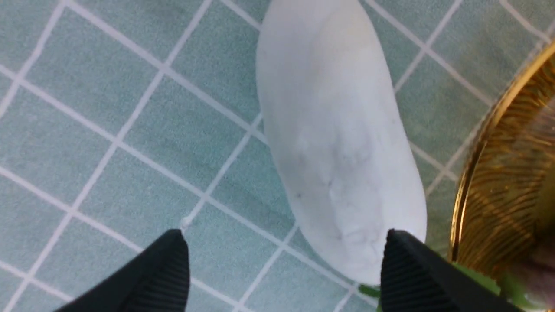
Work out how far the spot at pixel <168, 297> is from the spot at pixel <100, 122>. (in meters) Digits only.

0.114

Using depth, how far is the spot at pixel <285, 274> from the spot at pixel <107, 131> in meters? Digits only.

0.116

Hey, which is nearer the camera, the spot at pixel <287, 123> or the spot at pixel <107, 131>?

spot at pixel <287, 123>

